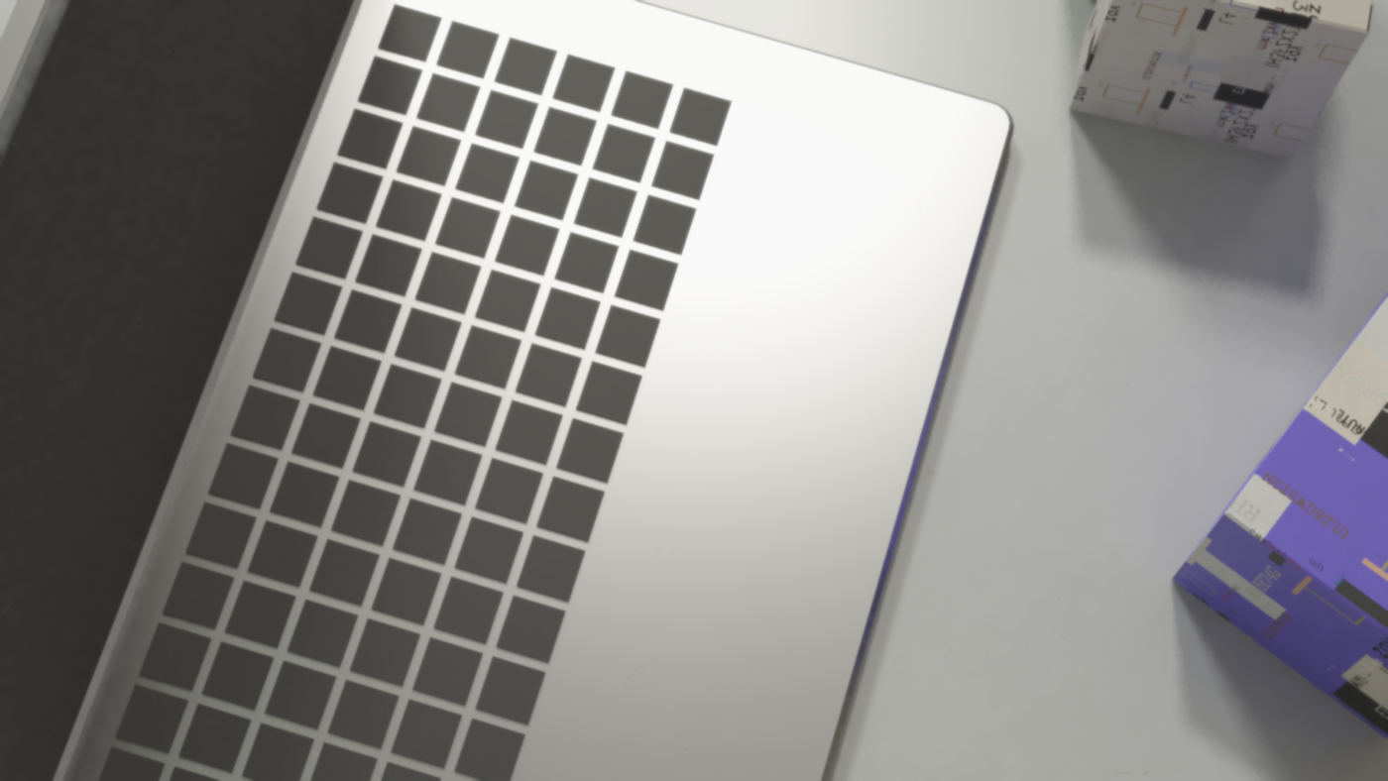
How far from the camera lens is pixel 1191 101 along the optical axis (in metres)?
0.81

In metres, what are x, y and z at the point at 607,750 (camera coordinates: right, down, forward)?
(-0.025, 0.103, 0.749)

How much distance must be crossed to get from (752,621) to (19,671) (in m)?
0.21

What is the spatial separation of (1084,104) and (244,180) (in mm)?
264

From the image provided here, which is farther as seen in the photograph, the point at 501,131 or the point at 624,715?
the point at 501,131

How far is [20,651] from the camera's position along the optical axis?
27.05 inches

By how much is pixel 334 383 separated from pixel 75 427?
0.11m

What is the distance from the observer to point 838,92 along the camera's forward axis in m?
0.82

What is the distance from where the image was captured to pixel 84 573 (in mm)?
717

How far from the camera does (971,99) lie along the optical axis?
2.688ft

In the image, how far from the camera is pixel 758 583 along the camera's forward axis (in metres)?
0.77

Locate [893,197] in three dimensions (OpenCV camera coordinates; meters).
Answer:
(0.062, -0.059, 0.808)

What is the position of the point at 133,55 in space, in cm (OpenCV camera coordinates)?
(-14.2, -8.5, 66.2)

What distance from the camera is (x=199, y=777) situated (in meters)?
0.74

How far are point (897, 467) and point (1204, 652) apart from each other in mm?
106

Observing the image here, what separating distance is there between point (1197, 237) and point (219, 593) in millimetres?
320

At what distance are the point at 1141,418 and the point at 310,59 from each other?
10.81 inches

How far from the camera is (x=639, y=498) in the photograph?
30.45 inches

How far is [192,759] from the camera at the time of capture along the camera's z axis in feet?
2.44
